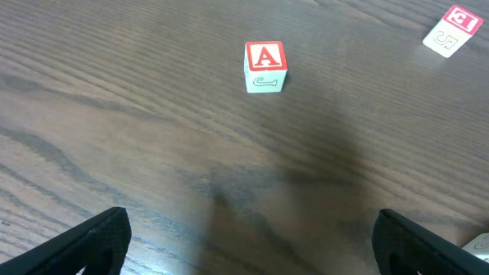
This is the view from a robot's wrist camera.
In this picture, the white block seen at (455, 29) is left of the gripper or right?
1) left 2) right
2)

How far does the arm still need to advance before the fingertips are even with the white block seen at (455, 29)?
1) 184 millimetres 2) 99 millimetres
1)

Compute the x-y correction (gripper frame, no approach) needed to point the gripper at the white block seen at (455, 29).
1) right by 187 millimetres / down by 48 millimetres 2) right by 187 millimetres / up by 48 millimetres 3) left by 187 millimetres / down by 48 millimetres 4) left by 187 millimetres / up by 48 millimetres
2)

